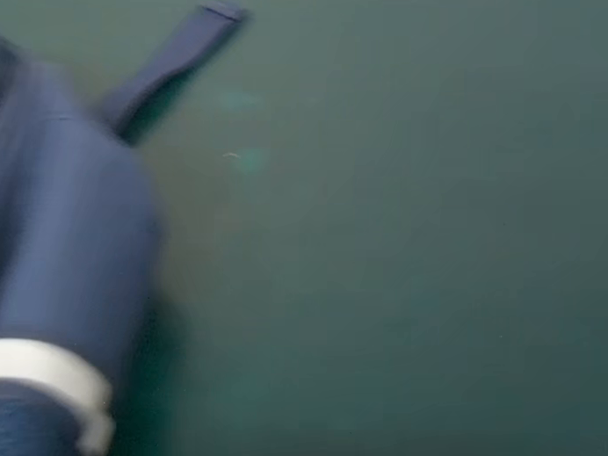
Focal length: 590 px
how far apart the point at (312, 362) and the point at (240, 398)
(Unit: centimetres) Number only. 2.9
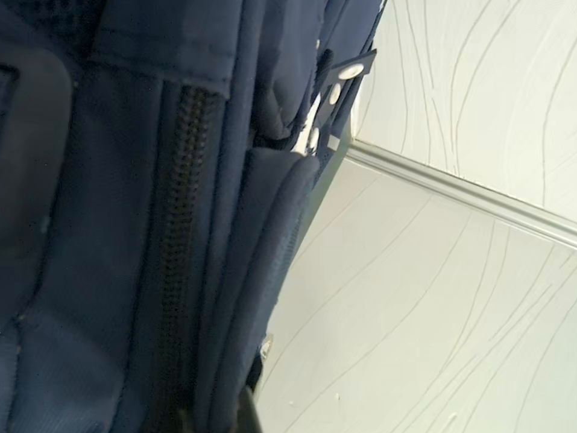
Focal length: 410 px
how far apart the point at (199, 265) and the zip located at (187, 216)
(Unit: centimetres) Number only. 0.9
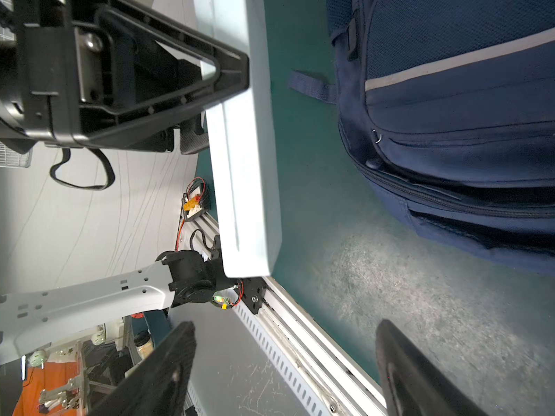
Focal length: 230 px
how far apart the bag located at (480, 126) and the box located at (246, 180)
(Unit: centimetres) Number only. 18.2
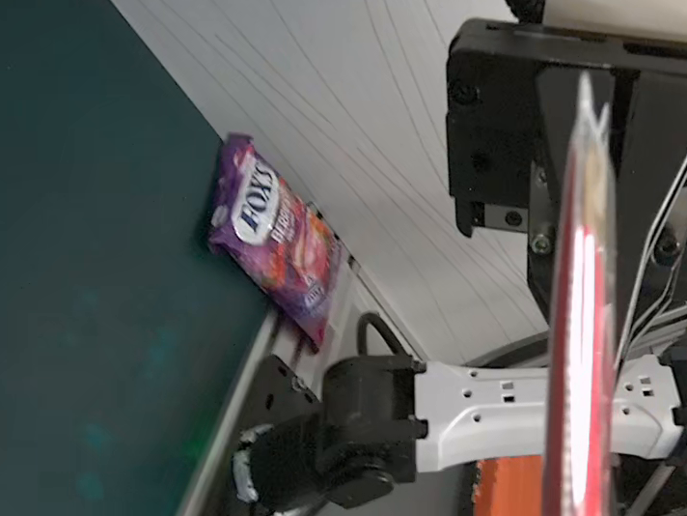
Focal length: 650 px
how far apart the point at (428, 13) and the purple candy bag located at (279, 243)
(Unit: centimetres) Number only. 22.7
